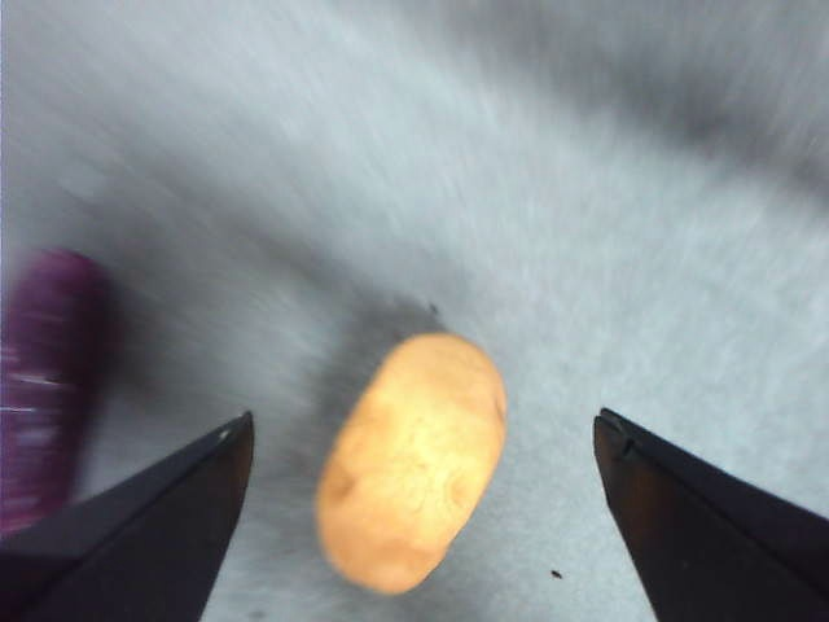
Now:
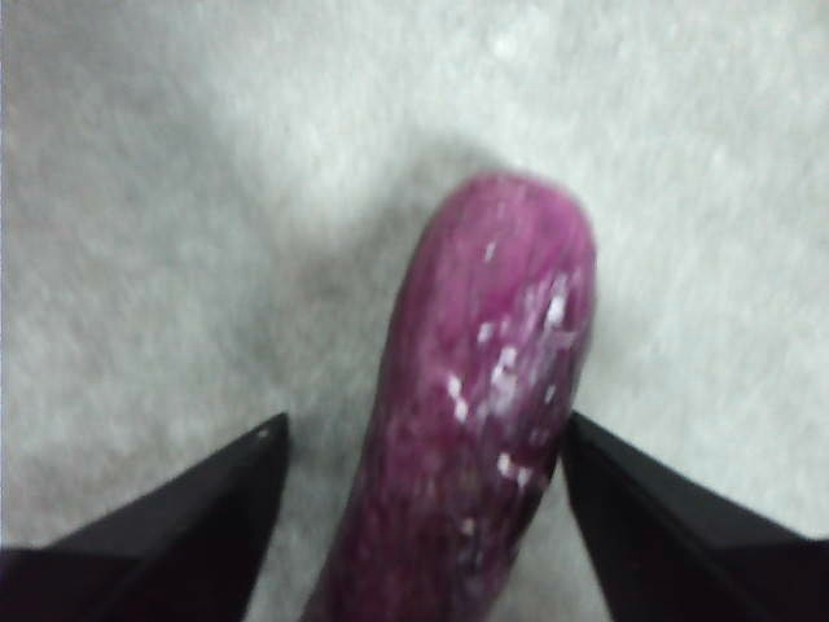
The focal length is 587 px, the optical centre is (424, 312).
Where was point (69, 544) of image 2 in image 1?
on the gripper
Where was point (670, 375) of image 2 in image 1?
[209, 326]
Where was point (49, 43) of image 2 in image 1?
out of view
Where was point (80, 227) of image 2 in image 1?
out of view
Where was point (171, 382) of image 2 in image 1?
out of view
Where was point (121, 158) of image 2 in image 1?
out of view
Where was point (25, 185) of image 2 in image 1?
out of view
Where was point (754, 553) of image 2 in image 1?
on the gripper
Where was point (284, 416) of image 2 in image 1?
on the gripper
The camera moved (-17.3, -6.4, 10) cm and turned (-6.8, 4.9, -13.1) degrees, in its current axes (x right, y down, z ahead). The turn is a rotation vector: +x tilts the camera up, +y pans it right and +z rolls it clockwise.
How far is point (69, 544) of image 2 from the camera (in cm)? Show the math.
Match in image 1: it moves with the camera, so can't triangulate
Depth by eye ≈ 7.8 cm
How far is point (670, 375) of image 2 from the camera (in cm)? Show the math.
Match in image 1: (209, 326)
Lens distortion: small
Corrected for the turn = (209, 326) rotated by (6.8, -4.9, 13.1) degrees = (159, 199)
Shift in x = 159 − 670 = -511 px
Pixels from centre = 159 − 424 = -265 px
Depth = (focal length × move right − pixels from centre × move ahead) ÷ shift = (587 × (-17.3) − (-265) × 10) ÷ (-511) = (-10155.1 − (-2650)) ÷ (-511) = -7505.1 ÷ (-511) = 14.7 cm
